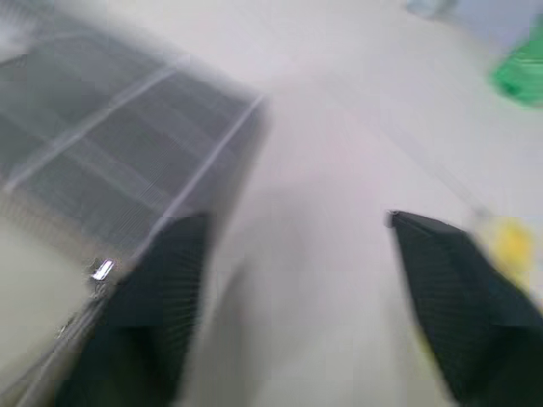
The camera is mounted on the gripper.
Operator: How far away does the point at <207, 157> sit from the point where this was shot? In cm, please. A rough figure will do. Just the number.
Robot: 15
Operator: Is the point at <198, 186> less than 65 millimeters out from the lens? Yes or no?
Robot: no
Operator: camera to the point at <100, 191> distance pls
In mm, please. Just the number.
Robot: 116
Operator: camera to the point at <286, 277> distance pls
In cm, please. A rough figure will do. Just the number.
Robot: 12
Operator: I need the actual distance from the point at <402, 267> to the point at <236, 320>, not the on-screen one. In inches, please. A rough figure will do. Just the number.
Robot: 2
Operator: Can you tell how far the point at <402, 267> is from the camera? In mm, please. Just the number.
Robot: 93
